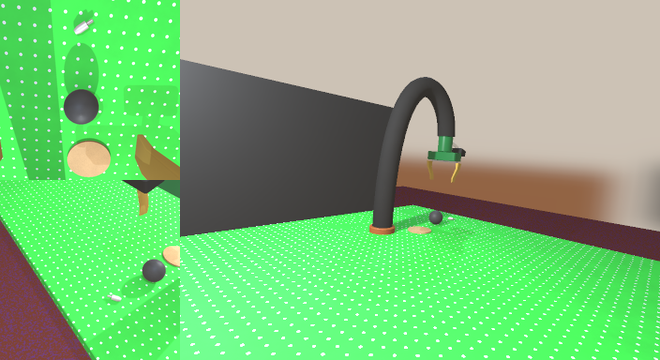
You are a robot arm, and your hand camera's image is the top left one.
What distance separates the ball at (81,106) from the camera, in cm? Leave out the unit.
25.0

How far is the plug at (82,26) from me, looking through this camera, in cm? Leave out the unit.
25.4

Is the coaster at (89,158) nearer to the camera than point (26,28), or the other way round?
point (26,28)

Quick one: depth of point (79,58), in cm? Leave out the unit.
28.2

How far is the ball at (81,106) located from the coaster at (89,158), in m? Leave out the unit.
0.145

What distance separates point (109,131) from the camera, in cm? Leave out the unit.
32.7

